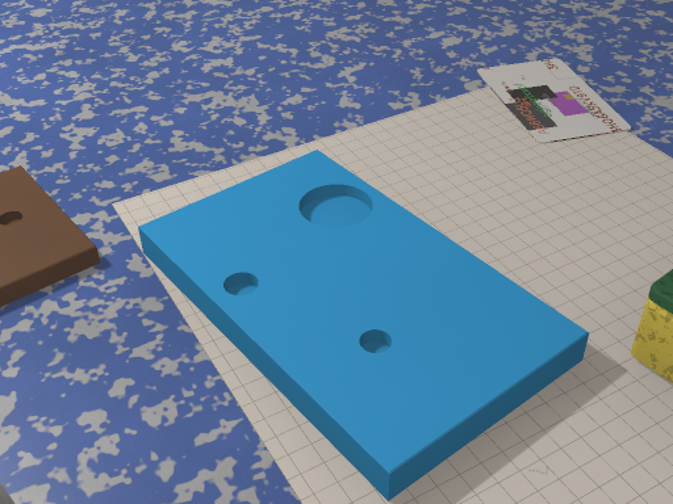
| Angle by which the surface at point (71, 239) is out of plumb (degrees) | 90 |
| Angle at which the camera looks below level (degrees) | 39 |
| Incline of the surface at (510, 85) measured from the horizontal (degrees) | 0 |
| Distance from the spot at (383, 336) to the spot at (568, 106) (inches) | 9 |
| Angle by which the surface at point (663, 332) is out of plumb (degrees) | 0 |
